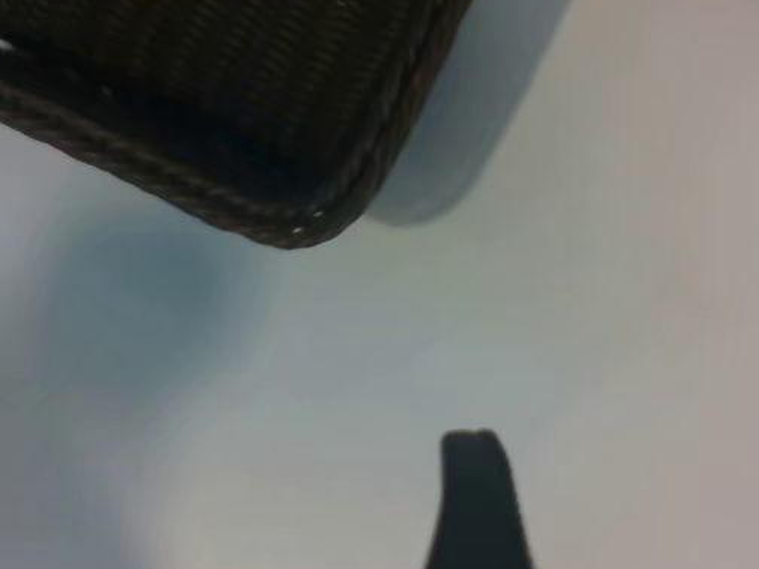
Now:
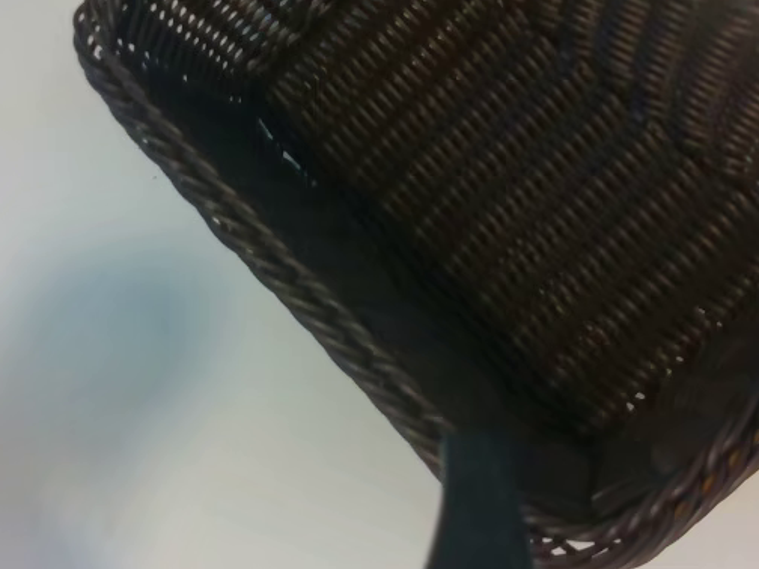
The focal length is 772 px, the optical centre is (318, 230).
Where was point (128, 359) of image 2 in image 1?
[158, 330]
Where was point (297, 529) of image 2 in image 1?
[322, 502]
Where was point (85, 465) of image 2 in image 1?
[114, 433]
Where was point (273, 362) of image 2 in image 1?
[301, 337]
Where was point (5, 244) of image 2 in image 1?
[38, 214]
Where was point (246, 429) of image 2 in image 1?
[273, 403]
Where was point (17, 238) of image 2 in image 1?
[50, 208]
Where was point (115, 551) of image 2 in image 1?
[142, 517]
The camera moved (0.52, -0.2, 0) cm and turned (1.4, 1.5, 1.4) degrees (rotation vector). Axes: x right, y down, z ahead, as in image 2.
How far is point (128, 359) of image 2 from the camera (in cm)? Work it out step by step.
In image 1: (158, 330)
Lens distortion: small
With the camera's turn undone = (158, 330) rotated by (-1.4, -1.5, -1.4) degrees = (139, 354)
Parallax in x = 139 − 128 = 11 px
Pixels from centre = 139 − 318 = -179 px
Depth = (focal length × move right − pixels from centre × move ahead) ÷ parallax = (772 × 0.52 − (-179) × 0) ÷ 11 = (401.44 − 0) ÷ 11 = 401.44 ÷ 11 = 36.5 cm
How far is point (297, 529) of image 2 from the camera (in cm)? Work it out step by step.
In image 1: (322, 502)
Lens distortion: small
With the camera's turn undone = (322, 502) rotated by (-1.4, -1.5, -1.4) degrees = (309, 523)
Parallax in x = 309 − 297 = 12 px
Pixels from centre = 309 − 318 = -9 px
Depth = (focal length × move right − pixels from centre × move ahead) ÷ parallax = (772 × 0.52 − (-9) × 0) ÷ 12 = (401.44 − 0) ÷ 12 = 401.44 ÷ 12 = 33.5 cm
